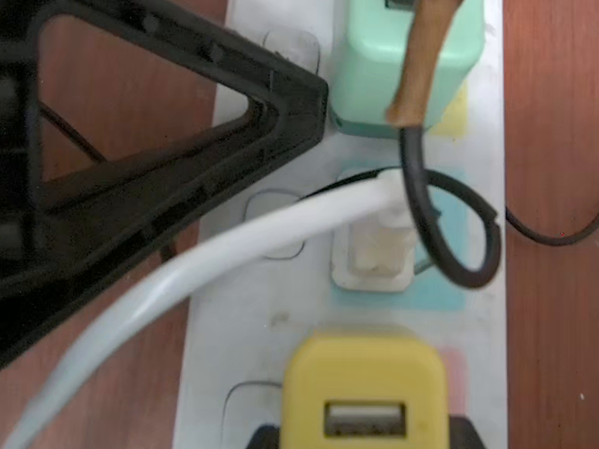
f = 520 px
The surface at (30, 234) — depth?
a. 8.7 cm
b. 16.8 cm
a.
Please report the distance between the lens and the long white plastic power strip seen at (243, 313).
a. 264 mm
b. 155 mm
b.
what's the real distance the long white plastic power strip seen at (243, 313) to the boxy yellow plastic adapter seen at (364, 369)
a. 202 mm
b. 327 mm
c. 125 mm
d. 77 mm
d.
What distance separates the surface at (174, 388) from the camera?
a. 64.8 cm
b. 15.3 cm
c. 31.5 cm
b.
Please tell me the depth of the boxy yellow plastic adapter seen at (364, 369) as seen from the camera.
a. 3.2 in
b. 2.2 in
a.
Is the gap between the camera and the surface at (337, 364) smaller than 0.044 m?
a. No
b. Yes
a.
